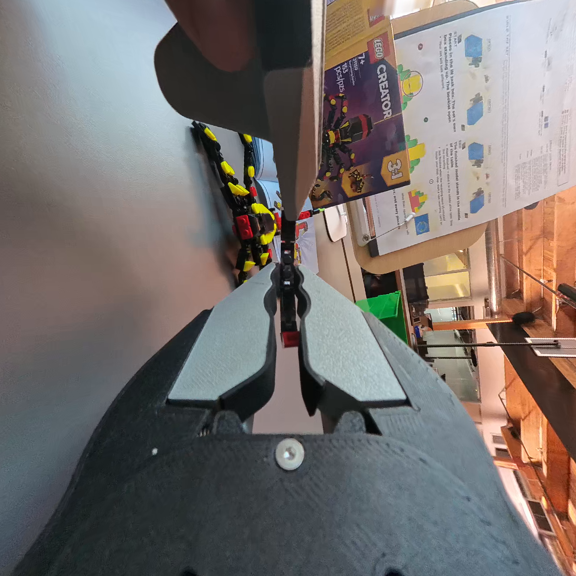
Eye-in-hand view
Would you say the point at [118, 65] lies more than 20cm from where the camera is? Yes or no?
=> no
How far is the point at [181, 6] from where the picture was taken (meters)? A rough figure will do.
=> approximately 0.07m
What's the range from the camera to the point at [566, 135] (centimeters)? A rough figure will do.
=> approximately 42cm
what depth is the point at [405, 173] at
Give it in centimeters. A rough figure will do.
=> approximately 29cm
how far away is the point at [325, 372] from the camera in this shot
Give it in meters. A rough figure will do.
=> approximately 0.07m
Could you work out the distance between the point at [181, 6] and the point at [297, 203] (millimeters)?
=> approximately 70mm
